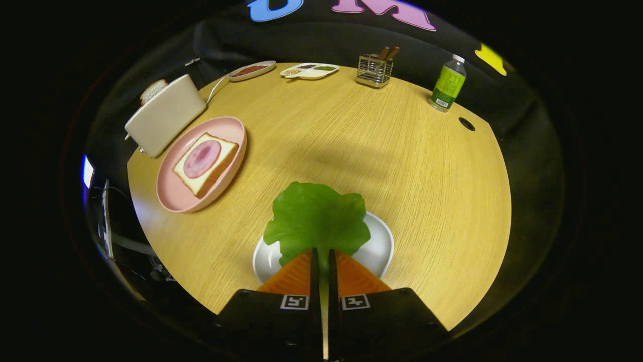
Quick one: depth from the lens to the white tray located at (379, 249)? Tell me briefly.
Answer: That's 6.5 in.
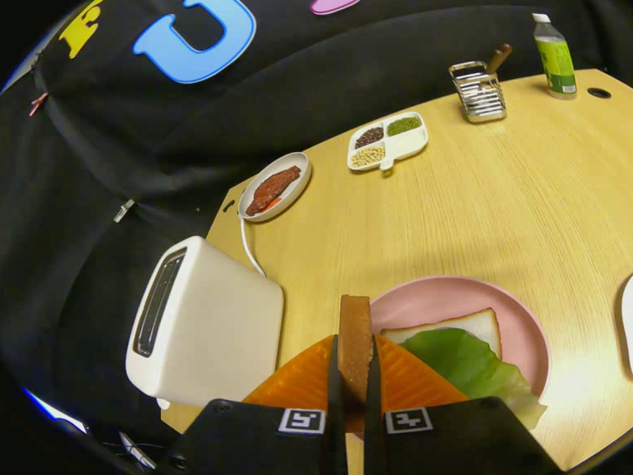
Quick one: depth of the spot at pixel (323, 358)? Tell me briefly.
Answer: That's 4.6 in.
